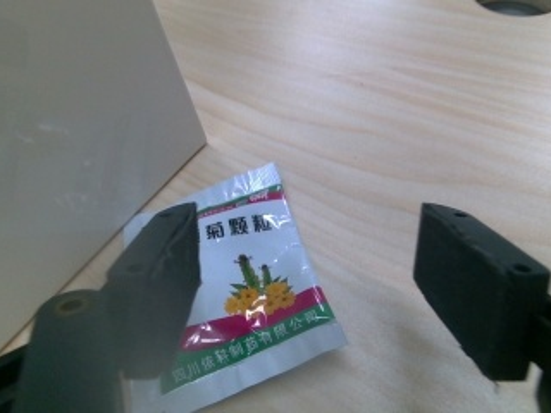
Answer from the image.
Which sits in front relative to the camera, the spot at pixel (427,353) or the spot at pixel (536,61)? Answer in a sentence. I'd say the spot at pixel (427,353).
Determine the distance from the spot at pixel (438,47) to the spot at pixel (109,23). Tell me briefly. Straight line: 0.164 m.
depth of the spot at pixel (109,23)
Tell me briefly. Close to 0.116 m.
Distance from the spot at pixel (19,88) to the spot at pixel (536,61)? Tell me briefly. ~0.218 m
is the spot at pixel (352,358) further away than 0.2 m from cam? nope
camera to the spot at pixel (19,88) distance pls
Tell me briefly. 0.103 m from the camera.
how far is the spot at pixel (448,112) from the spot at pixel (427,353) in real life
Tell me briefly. Just about 0.110 m.
